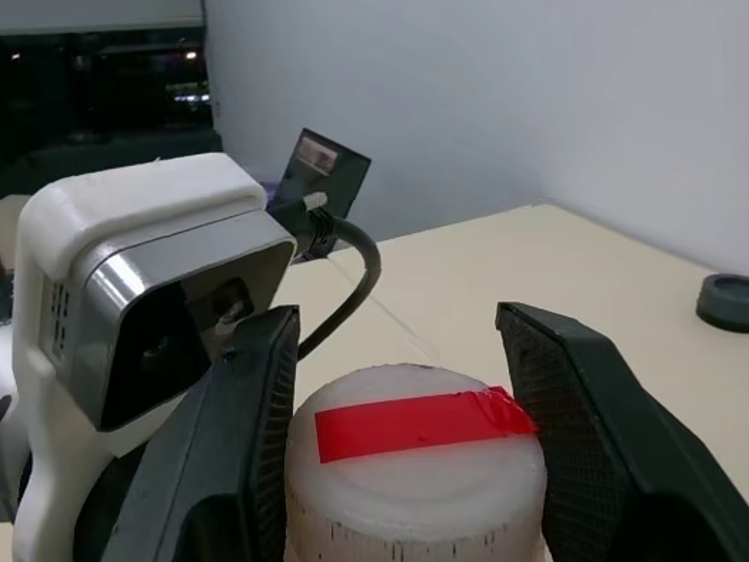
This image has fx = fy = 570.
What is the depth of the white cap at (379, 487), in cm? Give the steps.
Real size ≈ 3.6 cm
Edges: (286, 487), (545, 487)
Size in pixels = 545 − 286 = 259 px
Depth = focal length × real size ÷ size in pixels = 570 × 3.6 ÷ 259 = 7.9 cm
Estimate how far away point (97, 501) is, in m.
0.137
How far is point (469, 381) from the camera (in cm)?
8.9
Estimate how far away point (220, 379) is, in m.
0.075
